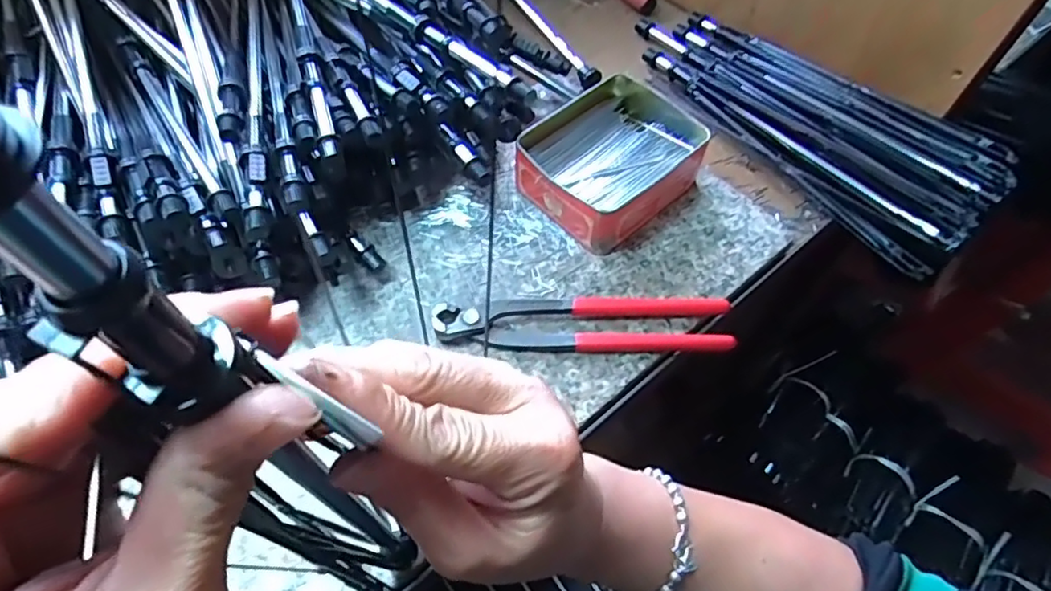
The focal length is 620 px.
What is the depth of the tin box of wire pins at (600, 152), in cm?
47.0
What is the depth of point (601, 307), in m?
0.404
